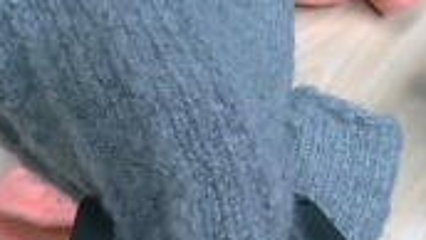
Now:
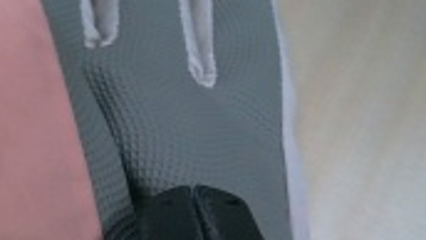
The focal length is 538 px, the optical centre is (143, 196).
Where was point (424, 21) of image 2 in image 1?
[415, 170]
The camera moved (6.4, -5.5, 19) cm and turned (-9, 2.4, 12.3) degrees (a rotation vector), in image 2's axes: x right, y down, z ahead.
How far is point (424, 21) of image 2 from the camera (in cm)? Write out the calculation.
Match in image 1: (415, 170)
Lens distortion: small
With the camera's turn undone = (415, 170) rotated by (9, -2.4, -12.3) degrees = (374, 30)
Disparity in x = 374 - 424 = -50 px
Pixels from centre = 374 - 143 = 231 px
Depth = (focal length × move right - pixels from centre × move ahead) / disparity = (538 × 6.4 - 231 × 19) / (-50) = (3443.2 - 4389) / (-50) = -945.8 / (-50) = 18.9 cm
